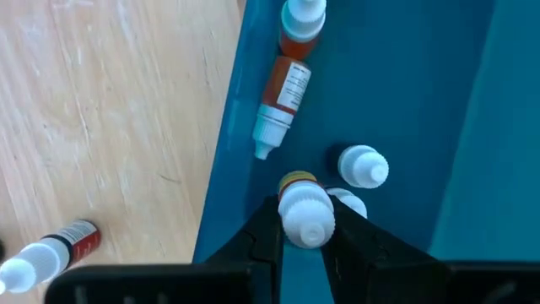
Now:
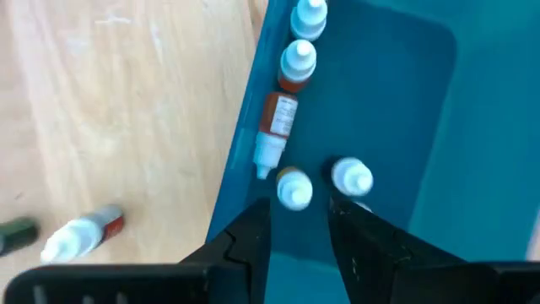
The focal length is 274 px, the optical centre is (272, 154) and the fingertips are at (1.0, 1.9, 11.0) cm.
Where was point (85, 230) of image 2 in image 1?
[48, 252]
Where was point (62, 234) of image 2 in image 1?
[16, 260]
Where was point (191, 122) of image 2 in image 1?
[171, 121]
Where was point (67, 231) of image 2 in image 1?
[23, 257]
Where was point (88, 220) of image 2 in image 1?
[53, 240]
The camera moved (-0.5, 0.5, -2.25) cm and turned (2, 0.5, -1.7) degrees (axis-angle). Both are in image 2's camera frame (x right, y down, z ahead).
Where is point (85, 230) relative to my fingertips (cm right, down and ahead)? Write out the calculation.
Match in image 1: (48, 252)
Lens distortion: small
With the camera's turn undone = (48, 252) rotated by (-2, -0.5, 1.7) degrees = (38, 257)
Shift in x = 38 - 85 = -47 px
Pixels from centre = 38 - 272 = -234 px
Depth = (focal length * move right - pixels from centre * move ahead) / shift = (274 * (-0.5) - (-234) * (-2.25)) / (-47) = (-137 - 526.5) / (-47) = -663.5 / (-47) = 14.1 cm
Right of the camera = (x - centre x) * depth / focal length = (85 - 272) * 14.1 / 274 = -9.6 cm
Down from the camera = (y - centre y) * depth / focal length = (230 - 154) * 14.1 / 274 = 3.9 cm
From the fingertips = (right, down, depth) - fingertips = (-9.6, 3.9, 14.1) - (1.0, 1.9, 11.0) = (-10.6, 2.0, 3.1) cm
Would the fingertips close on that exact spot? no
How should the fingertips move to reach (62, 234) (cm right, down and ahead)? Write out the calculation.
Match in image 1: (16, 260)
Lens distortion: small
With the camera's turn undone = (16, 260) rotated by (-2, -0.5, 1.7) degrees = (5, 264)
Shift in x = 5 - 62 = -57 px
Pixels from centre = 5 - 272 = -267 px
Depth = (focal length * move right - pixels from centre * move ahead) / shift = (274 * (-0.5) - (-267) * (-2.25)) / (-57) = (-137 - 600.75) / (-57) = -737.75 / (-57) = 12.9 cm
Right of the camera = (x - centre x) * depth / focal length = (62 - 272) * 12.9 / 274 = -9.9 cm
Down from the camera = (y - centre y) * depth / focal length = (234 - 154) * 12.9 / 274 = 3.8 cm
From the fingertips = (right, down, depth) - fingertips = (-9.9, 3.8, 12.9) - (1.0, 1.9, 11.0) = (-10.9, 1.9, 1.9) cm
Would the fingertips close on that exact spot? no
